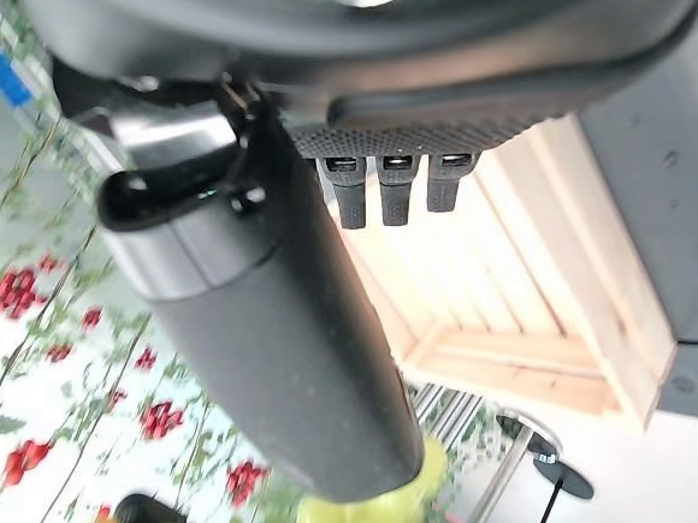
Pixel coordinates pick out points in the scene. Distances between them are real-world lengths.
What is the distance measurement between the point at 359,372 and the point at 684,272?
0.495 meters

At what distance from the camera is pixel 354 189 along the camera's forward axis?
14.9cm

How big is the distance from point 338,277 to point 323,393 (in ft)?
0.076

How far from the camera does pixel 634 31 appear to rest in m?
0.046

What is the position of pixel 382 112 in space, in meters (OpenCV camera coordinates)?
(0.005, -0.024, 0.058)

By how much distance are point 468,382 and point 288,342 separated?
1.811ft

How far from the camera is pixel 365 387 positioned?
3.01 inches

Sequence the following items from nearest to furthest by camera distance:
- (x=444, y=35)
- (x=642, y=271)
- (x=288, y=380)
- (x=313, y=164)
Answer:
1. (x=444, y=35)
2. (x=288, y=380)
3. (x=313, y=164)
4. (x=642, y=271)

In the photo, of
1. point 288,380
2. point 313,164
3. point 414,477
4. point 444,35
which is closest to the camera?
point 444,35

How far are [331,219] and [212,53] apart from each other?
0.035 meters

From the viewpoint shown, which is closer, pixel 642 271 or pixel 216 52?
pixel 216 52

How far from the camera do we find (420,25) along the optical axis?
1.73 inches

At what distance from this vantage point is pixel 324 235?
0.068 metres

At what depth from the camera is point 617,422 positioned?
0.404m

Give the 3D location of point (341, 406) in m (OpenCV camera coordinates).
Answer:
(-0.002, 0.030, 0.074)

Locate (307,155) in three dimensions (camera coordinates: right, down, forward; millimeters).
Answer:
(-12, -29, 100)

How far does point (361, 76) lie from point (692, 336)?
1.885 ft

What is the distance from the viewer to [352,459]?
80mm

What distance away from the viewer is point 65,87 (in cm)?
5.1

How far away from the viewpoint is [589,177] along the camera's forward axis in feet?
1.281

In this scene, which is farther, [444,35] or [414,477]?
[414,477]
